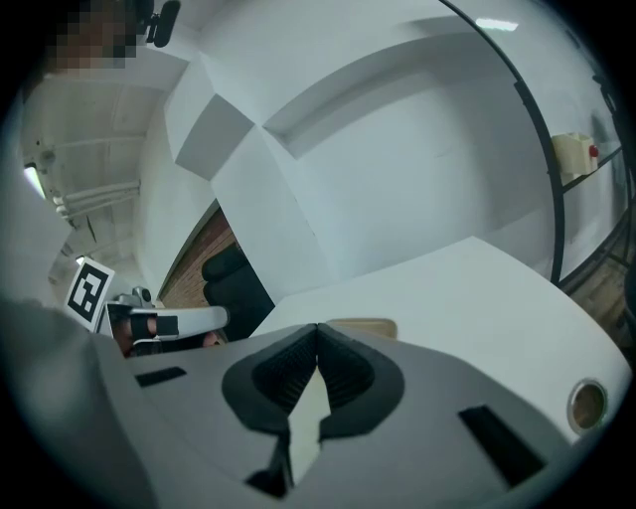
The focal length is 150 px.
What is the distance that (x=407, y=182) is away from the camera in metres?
0.512

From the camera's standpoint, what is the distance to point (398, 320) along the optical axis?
0.860ft

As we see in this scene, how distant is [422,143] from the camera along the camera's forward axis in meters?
0.435

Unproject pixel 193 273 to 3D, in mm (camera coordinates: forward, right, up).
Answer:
(1425, -1434, -246)

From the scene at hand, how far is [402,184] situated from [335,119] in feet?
1.294

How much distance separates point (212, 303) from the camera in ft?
2.815

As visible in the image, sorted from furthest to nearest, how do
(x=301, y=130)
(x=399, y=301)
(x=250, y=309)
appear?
(x=250, y=309)
(x=301, y=130)
(x=399, y=301)

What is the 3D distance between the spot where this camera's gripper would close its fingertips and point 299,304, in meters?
0.466

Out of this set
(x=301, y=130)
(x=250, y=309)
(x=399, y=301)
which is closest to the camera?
(x=399, y=301)

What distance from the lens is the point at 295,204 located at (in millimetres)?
520

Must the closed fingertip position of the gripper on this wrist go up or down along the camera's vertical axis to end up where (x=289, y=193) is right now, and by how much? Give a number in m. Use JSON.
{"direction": "up", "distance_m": 0.266}

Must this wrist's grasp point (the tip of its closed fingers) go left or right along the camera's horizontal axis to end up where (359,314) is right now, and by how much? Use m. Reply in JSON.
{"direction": "right", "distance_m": 0.107}

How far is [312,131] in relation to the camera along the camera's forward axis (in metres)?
0.562

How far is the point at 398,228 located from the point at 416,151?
0.320m

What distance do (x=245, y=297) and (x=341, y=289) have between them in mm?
639

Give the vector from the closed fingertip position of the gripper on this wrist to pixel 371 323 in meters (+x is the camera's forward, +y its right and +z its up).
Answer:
(0.132, 0.099, -0.071)

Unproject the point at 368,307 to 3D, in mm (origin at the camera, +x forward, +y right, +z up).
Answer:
(347, 123, -136)

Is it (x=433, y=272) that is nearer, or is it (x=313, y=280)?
(x=433, y=272)

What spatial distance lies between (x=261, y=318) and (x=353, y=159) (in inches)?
38.10

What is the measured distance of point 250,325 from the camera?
844mm

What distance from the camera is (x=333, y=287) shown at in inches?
21.35

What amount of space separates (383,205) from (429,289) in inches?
15.92

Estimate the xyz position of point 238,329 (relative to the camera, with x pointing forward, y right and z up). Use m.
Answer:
(0.849, -0.515, -0.503)

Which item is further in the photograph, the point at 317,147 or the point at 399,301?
the point at 317,147

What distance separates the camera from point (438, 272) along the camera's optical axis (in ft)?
1.029

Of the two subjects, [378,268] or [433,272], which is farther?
[378,268]

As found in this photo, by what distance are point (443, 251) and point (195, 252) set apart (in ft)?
5.942
